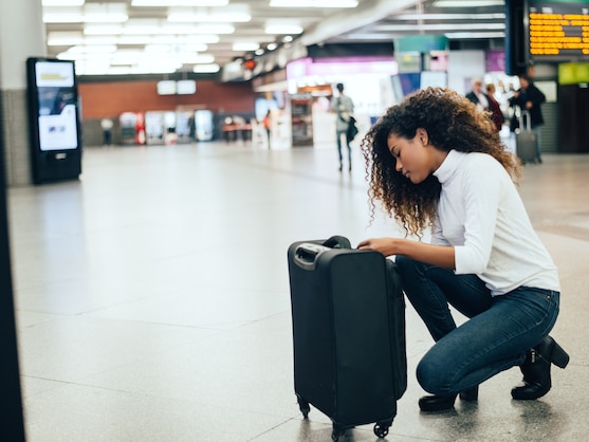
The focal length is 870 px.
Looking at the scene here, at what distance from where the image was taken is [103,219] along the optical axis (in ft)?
31.9

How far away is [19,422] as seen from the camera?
128 centimetres

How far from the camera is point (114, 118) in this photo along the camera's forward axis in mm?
49906

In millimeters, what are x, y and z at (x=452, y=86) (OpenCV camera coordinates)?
(5966, -5105, 33107)

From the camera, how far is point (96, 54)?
37.9 m

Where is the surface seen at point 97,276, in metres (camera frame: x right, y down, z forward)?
(-1.37, 0.39, 6.09)

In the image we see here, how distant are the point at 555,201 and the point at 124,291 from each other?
5536mm

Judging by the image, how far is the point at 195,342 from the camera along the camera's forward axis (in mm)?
4166

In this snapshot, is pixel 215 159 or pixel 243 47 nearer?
pixel 215 159

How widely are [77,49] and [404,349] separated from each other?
3428 cm

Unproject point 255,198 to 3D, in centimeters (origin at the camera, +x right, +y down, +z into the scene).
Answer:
(-51, -30, 1139)

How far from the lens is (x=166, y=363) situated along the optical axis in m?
3.81

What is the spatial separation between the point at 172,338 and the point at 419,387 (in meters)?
1.40

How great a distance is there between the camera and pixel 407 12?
934 inches

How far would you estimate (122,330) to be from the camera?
14.7 feet

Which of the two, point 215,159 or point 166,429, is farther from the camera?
point 215,159

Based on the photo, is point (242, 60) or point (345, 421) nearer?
point (345, 421)

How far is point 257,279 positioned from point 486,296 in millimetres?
2709

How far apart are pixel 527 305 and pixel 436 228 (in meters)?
0.43

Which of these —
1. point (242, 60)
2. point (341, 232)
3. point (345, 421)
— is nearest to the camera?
point (345, 421)

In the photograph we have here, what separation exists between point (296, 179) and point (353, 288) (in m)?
12.2

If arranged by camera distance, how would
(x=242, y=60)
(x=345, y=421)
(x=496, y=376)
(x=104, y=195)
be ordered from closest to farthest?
(x=345, y=421)
(x=496, y=376)
(x=104, y=195)
(x=242, y=60)

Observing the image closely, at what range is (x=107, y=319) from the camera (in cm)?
472
